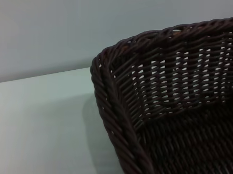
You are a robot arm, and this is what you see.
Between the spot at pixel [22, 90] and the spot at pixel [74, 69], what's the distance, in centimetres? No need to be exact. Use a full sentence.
The real-world distance between the spot at pixel [22, 90] and the spot at pixel [74, 69] is approximately 8cm.

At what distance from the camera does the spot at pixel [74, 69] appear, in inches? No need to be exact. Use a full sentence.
The spot at pixel [74, 69] is at a depth of 16in.

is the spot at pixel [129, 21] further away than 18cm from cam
Yes

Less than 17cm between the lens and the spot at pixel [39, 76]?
No

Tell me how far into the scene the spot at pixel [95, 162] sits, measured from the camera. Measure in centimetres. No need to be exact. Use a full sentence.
The spot at pixel [95, 162] sits 30cm from the camera.

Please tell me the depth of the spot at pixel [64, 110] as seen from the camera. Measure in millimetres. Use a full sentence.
The spot at pixel [64, 110] has a depth from the camera of 344mm.

